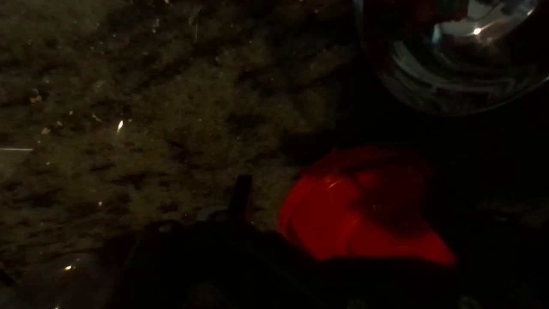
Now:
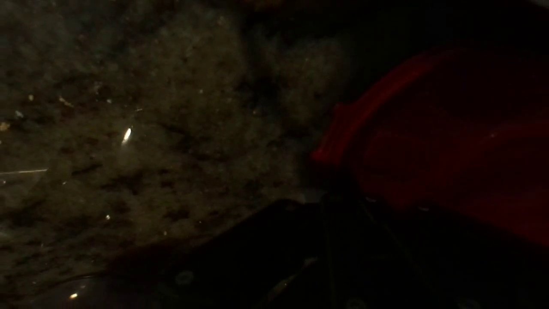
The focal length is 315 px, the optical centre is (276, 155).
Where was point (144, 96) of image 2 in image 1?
[157, 119]
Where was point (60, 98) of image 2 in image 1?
[93, 115]
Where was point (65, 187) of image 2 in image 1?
[83, 179]
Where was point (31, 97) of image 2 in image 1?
[71, 112]
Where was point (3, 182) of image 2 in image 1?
[34, 171]
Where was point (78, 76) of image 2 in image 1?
[110, 101]
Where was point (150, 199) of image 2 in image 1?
[148, 194]
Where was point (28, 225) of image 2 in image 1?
[46, 206]
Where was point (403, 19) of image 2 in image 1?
[350, 86]
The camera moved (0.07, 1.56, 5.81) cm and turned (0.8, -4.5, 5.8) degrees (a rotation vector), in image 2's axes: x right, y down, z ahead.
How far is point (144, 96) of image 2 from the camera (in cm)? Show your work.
Same point in image 1: (157, 119)
Lens distortion: small
Corrected for the turn = (157, 119) rotated by (-0.8, 4.5, -5.8) degrees = (182, 135)
Disparity in y = 135 - 96 = 39 px
Pixels from centre = 135 - 155 = -20 px
Depth = (focal length * move down - pixels from centre * move ahead) / disparity = (315 * 1.56 - (-20) * 5.81) / 39 = (491.4 - (-116.2)) / 39 = 607.6 / 39 = 15.6 cm
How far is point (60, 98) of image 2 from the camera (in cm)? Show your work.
Same point in image 1: (93, 115)
Lens distortion: small
Corrected for the turn = (93, 115) rotated by (-0.8, 4.5, -5.8) degrees = (122, 138)
Disparity in x = 122 - 60 = 62 px
Pixels from centre = 122 - 276 = -154 px
Depth = (focal length * move right - pixels from centre * move ahead) / disparity = (315 * 0.07 - (-154) * 5.81) / 62 = (22.05 - (-894.74)) / 62 = 916.79 / 62 = 14.8 cm
